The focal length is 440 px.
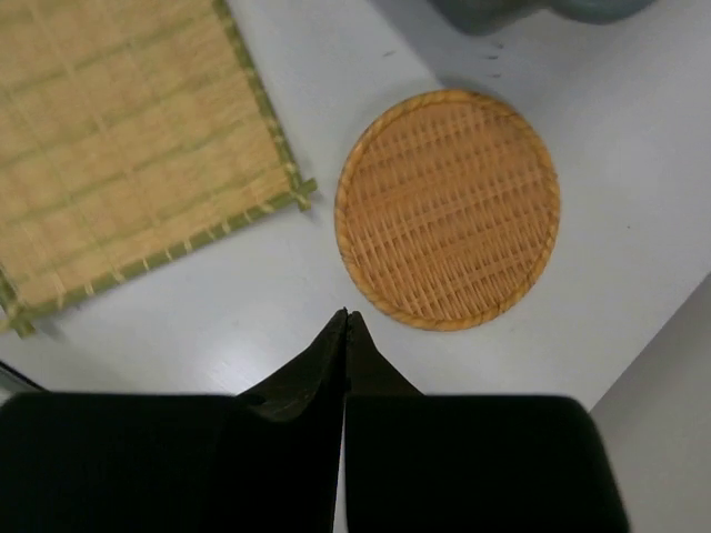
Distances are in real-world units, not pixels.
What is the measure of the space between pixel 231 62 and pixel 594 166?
0.984 ft

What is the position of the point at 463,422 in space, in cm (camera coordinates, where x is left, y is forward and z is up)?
(-0.7, 3.3, -1.2)

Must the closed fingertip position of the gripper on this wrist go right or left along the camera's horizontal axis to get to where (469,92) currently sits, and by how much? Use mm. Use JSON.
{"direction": "right", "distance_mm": 81}

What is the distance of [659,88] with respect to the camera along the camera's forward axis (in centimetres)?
37.0

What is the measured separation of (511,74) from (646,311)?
0.819 feet

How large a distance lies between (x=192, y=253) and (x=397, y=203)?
0.497 feet

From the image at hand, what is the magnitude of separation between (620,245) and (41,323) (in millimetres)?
462

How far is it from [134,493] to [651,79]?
0.460m

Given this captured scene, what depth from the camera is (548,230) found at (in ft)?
1.118

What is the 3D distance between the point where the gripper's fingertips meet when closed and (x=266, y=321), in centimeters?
19.4

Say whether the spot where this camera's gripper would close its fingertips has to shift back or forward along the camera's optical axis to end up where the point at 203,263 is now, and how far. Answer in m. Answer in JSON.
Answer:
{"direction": "forward", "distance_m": 0.164}

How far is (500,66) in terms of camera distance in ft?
1.104

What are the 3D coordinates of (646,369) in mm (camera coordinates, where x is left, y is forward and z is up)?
(-261, 402, -99)

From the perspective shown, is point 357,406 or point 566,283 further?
point 566,283

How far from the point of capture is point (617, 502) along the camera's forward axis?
3.0 centimetres

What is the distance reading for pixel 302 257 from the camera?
1.072 ft

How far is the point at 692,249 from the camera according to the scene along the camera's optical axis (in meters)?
0.402

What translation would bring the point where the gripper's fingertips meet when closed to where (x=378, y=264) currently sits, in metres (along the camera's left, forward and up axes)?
(-0.015, 0.171, 0.018)

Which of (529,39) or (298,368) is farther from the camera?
(529,39)

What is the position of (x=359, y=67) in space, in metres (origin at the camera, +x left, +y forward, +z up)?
(0.004, 0.314, 0.142)

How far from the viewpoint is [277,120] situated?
0.307 meters

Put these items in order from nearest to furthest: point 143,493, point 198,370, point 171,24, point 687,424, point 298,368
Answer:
point 143,493 → point 298,368 → point 171,24 → point 198,370 → point 687,424

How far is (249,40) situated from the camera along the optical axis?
0.296 meters

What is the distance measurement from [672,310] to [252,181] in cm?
39.7

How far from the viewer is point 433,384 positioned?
1.205 feet

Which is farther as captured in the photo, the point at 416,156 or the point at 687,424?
the point at 687,424

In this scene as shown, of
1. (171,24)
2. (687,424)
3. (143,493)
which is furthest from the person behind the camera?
(687,424)
